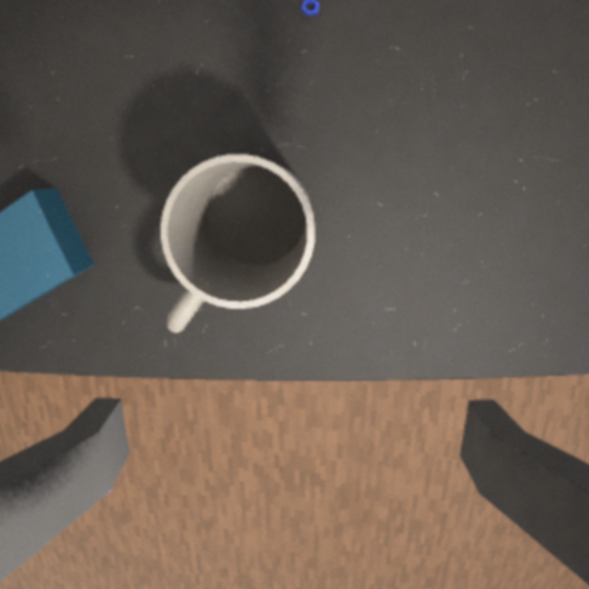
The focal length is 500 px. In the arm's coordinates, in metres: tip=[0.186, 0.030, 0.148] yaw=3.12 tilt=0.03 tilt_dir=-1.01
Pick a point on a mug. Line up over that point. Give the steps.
Mug: at (236, 234)
Where the gripper would land: (300, 280)
Error right in the picture ≈ -0.041 m
Error up in the picture ≈ 0.029 m
Picture right, in the arm's axes = (cos(yaw), sin(yaw)) = (cos(3.12), sin(3.12)) = (-1.000, 0.022)
Picture up, in the arm's axes = (-sin(yaw), cos(yaw)) = (-0.022, -1.000)
Move = error right · picture right + error up · picture up = -0.041 · (-1.000, 0.022) + 0.029 · (-0.022, -1.000) = (0.040, -0.030) m
Goal = tip + move = (0.186, 0.030) + (0.040, -0.030) = (0.226, 0.000) m
Length of the move = √(0.040² + (-0.030)²) = 0.050 m
Lined up to begin with (within 0.02 m)? 0.050 ≥ 0.02, so no
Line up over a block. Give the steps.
Block: at (0, 267)
Where the gripper would land: (300, 280)
Error right in the picture ≈ -0.195 m
Error up in the picture ≈ 0.016 m
Picture right, in the arm's axes = (cos(yaw), sin(yaw)) = (cos(3.12), sin(3.12)) = (-1.000, 0.022)
Picture up, in the arm's axes = (-sin(yaw), cos(yaw)) = (-0.022, -1.000)
Move = error right · picture right + error up · picture up = -0.195 · (-1.000, 0.022) + 0.016 · (-0.022, -1.000) = (0.195, -0.020) m
Goal = tip + move = (0.186, 0.030) + (0.195, -0.020) = (0.381, 0.010) m
Length of the move = √(0.195² + (-0.020)²) = 0.196 m
Lined up to begin with (within 0.02 m)? 0.196 ≥ 0.02, so no
